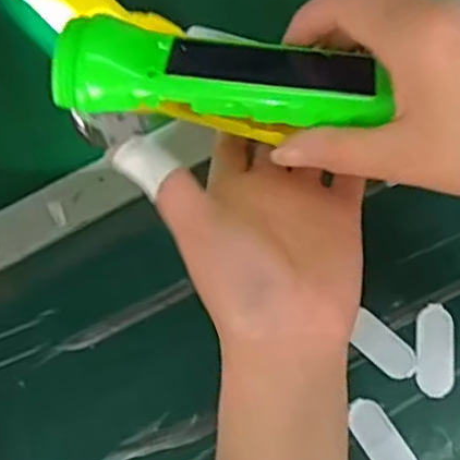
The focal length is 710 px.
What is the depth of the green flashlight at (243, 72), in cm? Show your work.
Endpoints: (51, 59), (395, 111)
Physical size ≈ 15.6 cm
Apparent size = sqrt((395 - 51)^2 + (111 - 59)^2) = 348 px
Depth = focal length * physical size / apparent size = 710 * 15.6 / 348 = 31.8 cm
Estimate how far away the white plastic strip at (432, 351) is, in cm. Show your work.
Endpoints: (435, 303), (435, 398)
Physical size ≈ 5.3 cm
Apparent size = 398 - 303 = 95 px
Depth = focal length * physical size / apparent size = 710 * 5.3 / 95 = 39.6 cm
